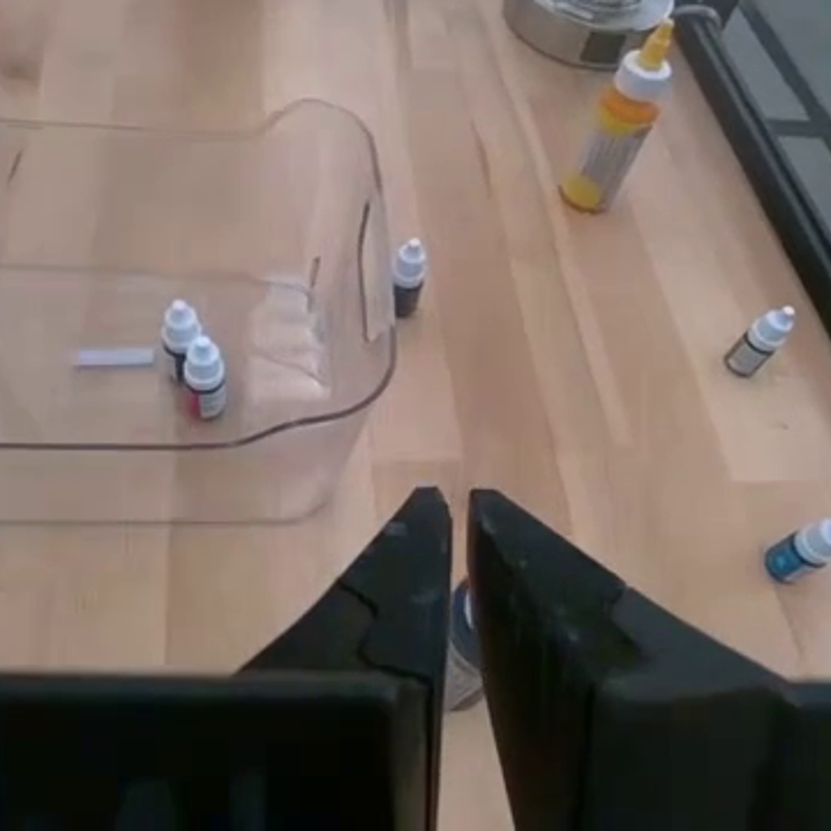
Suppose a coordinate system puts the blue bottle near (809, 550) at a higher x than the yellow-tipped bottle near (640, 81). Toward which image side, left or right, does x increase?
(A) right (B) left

(A) right

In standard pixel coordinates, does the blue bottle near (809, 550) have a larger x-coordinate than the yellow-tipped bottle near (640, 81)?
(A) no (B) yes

(B) yes

